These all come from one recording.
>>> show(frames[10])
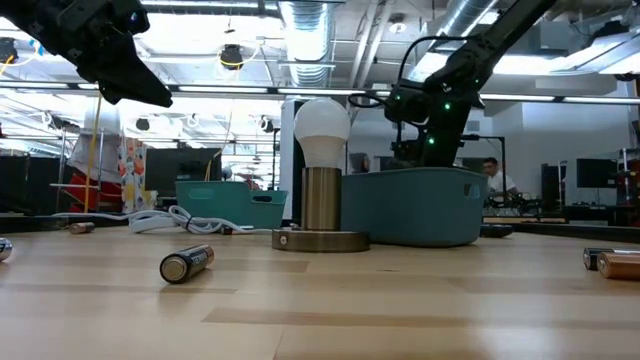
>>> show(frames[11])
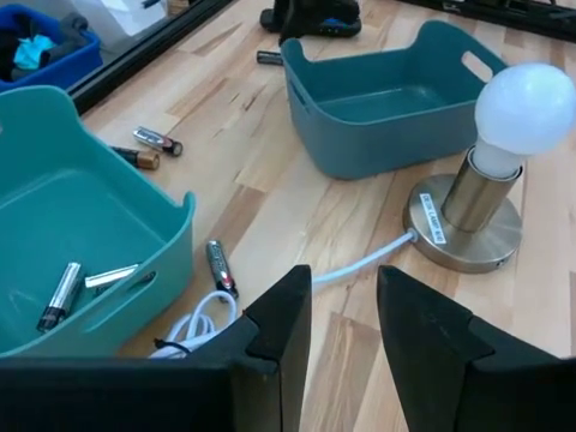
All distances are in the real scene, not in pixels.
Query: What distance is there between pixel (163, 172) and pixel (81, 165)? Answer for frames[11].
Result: Just about 70 millimetres.
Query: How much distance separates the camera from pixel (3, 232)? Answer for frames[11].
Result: Around 321 millimetres.
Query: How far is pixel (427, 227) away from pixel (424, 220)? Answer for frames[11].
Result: About 8 millimetres.
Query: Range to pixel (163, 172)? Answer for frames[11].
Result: Pixel (163, 172) sits about 374 millimetres away.
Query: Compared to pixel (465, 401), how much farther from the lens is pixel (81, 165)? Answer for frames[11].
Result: by 300 millimetres
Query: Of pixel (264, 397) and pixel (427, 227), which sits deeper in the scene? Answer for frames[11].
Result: Pixel (427, 227).
